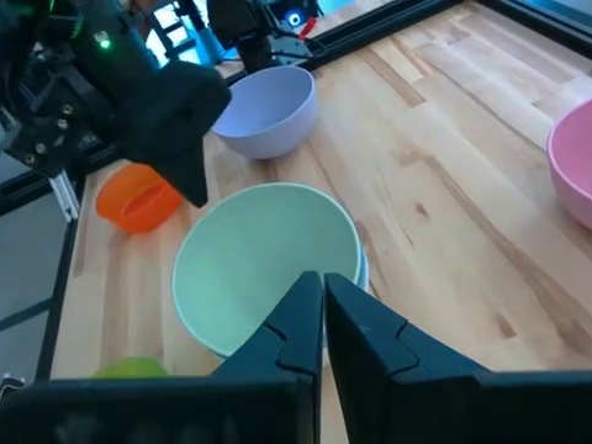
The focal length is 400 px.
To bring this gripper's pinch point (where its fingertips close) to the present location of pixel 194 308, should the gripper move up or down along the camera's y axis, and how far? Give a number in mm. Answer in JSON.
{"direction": "down", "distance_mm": 49}

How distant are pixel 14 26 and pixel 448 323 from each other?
355mm

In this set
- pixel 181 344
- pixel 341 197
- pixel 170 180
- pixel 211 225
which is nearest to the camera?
pixel 170 180

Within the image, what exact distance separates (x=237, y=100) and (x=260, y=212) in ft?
0.930

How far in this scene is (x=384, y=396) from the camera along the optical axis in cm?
6.4

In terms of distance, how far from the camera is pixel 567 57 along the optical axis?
503mm

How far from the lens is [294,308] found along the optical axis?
81 mm

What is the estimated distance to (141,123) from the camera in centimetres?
23.0

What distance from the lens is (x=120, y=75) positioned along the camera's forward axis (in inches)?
9.79

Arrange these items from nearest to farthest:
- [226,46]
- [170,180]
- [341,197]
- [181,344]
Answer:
[170,180] → [181,344] → [341,197] → [226,46]

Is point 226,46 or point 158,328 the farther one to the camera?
point 226,46

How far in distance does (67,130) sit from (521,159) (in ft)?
1.378

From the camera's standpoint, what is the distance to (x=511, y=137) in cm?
45.1

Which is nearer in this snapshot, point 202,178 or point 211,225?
point 202,178

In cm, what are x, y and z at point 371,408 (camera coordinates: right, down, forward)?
(1.3, 3.3, 7.0)

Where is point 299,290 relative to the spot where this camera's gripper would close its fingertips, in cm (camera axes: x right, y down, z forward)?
(-0.9, -0.3, -1.7)

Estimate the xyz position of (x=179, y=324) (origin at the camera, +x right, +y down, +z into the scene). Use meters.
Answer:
(-0.125, 0.111, 0.432)

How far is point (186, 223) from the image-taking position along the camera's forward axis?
0.535 m

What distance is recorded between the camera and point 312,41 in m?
0.701

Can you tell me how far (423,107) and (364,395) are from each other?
51.6 cm

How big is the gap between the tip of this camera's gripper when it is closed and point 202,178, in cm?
23.1

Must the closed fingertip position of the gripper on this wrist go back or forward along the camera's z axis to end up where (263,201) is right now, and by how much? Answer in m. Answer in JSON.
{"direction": "forward", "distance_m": 0.236}

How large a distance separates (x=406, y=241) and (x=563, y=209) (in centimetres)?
14.5

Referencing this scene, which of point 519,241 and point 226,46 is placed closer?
point 519,241

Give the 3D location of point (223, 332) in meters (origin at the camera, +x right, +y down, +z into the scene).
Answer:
(-0.057, 0.087, 0.318)

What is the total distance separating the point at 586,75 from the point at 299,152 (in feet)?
1.168

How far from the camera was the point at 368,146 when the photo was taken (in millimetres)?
518
